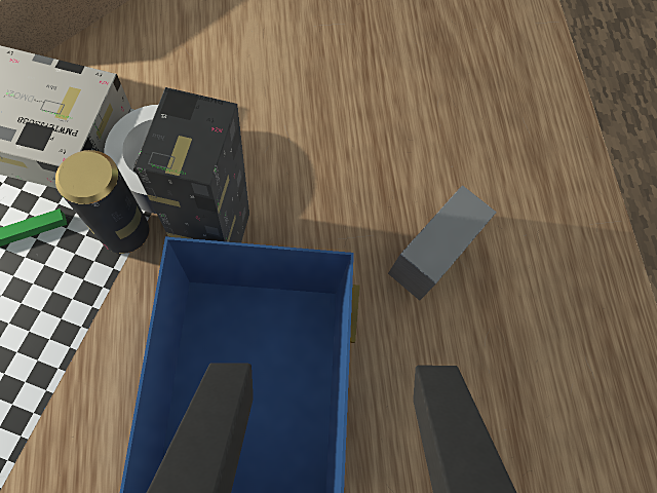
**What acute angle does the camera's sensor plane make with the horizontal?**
21°

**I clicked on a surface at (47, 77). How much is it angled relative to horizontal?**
0°

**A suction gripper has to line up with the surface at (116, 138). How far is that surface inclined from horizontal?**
0°

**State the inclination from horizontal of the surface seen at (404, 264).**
89°

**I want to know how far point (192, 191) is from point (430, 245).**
10.0 inches

